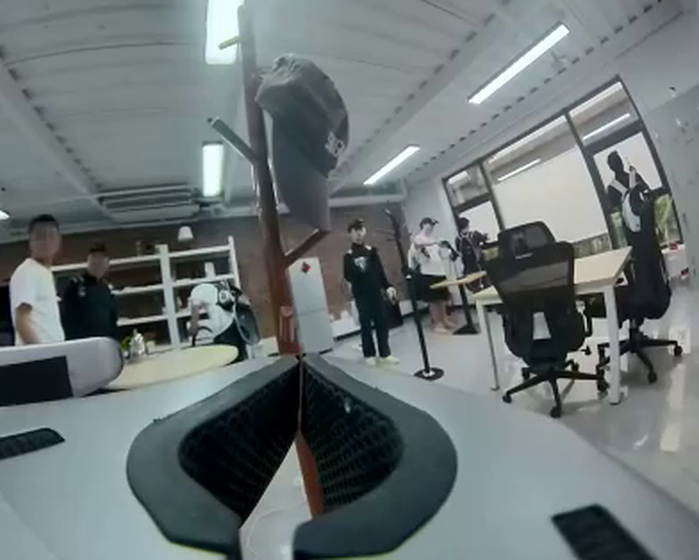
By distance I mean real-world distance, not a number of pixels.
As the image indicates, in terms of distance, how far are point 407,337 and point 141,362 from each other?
3303mm

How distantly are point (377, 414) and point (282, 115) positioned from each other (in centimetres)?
30.7

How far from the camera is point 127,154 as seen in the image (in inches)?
81.59

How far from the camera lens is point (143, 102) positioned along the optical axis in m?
1.511

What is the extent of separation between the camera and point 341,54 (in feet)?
5.603

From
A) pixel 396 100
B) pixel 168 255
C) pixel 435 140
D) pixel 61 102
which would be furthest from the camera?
pixel 435 140

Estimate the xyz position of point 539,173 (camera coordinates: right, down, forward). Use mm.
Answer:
(2812, -1394, 3404)

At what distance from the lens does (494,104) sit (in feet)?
9.734

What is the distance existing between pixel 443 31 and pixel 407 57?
0.394 metres

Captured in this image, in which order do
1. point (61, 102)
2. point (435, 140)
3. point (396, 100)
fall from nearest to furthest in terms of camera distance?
1. point (61, 102)
2. point (396, 100)
3. point (435, 140)

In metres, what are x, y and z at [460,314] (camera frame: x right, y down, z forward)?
(1.643, 0.535, 3.995)

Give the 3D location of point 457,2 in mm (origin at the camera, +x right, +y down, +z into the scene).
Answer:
(934, -1987, 1345)

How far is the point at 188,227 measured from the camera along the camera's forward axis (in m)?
3.389

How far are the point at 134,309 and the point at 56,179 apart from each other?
1987 millimetres

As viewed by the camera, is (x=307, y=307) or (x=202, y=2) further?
(x=307, y=307)

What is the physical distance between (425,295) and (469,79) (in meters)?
2.726

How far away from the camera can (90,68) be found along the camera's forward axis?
96.5cm

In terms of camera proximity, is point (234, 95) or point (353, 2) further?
point (234, 95)

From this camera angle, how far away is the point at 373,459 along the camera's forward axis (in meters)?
0.079

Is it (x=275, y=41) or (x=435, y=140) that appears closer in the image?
(x=275, y=41)

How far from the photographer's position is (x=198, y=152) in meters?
2.518

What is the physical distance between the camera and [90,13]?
0.613 metres

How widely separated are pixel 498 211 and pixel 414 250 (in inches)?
65.18
